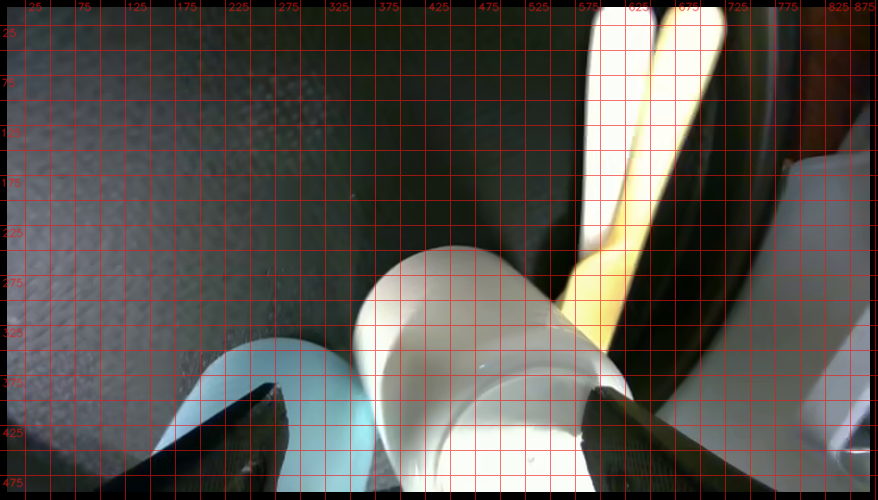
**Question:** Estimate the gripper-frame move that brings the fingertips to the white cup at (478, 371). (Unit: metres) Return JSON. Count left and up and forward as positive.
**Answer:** {"left_m": -0.009, "up_m": 0.009, "forward_m": 0.001}

